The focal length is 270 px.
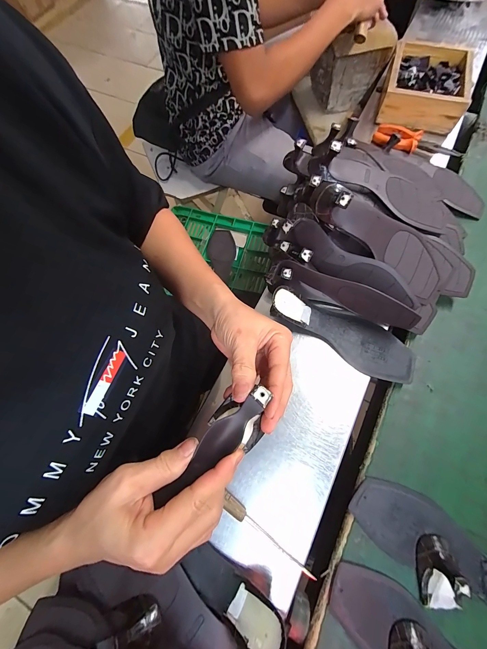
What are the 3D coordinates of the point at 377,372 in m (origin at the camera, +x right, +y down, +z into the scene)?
(0.193, 0.069, 0.391)

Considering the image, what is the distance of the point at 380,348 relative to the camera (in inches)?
15.75

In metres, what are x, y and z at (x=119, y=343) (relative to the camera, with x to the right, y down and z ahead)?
(-0.106, 0.016, 0.232)

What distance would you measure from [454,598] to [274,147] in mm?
851

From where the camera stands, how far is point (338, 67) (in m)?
0.69

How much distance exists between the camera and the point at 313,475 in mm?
349

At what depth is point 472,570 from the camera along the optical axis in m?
0.32

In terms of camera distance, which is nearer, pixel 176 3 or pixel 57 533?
pixel 57 533

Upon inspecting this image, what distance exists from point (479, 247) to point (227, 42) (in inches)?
22.96

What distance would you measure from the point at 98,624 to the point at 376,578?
0.31 metres

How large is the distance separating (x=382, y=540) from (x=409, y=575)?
0.04 metres

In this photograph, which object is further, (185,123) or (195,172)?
(195,172)

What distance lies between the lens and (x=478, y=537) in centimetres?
33.1

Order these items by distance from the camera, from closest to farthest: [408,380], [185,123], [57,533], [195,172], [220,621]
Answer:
[57,533]
[220,621]
[408,380]
[185,123]
[195,172]

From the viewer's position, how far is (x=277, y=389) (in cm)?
23.6

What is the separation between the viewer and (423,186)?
44.9cm

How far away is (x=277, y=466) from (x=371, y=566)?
0.504ft

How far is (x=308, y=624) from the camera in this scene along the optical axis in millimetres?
315

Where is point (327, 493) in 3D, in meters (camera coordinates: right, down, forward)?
(0.105, 0.213, 0.342)

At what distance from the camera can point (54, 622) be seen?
30.0cm

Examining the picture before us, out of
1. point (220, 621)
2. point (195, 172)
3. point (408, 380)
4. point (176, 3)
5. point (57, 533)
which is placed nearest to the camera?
point (57, 533)

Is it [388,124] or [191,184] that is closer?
[388,124]

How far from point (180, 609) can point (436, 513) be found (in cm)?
32.1
